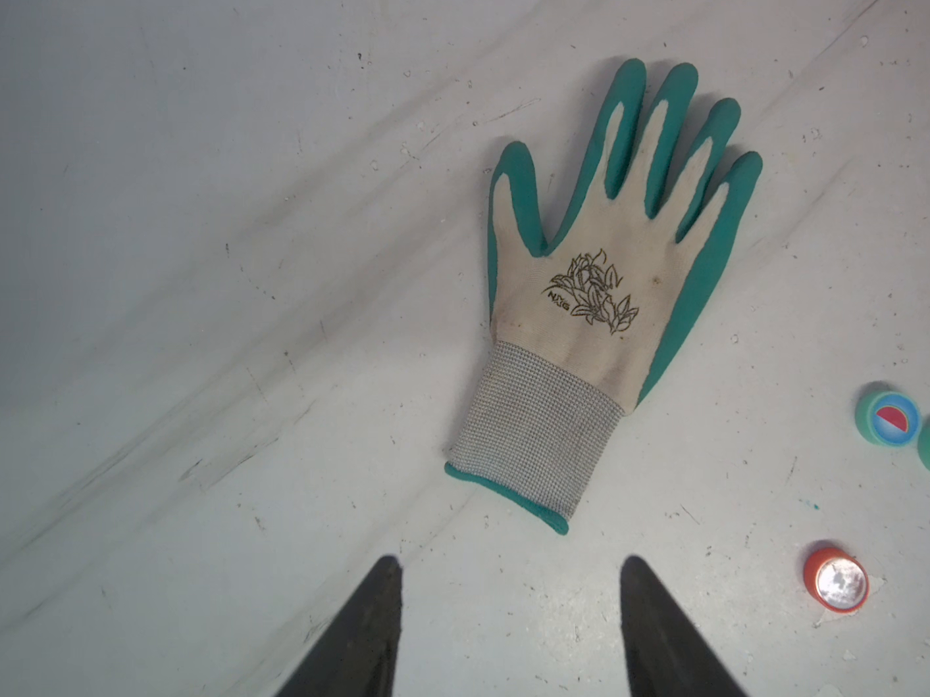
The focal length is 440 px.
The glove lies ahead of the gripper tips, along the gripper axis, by 15.0 cm.
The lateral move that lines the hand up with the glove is 3.6 cm to the right.
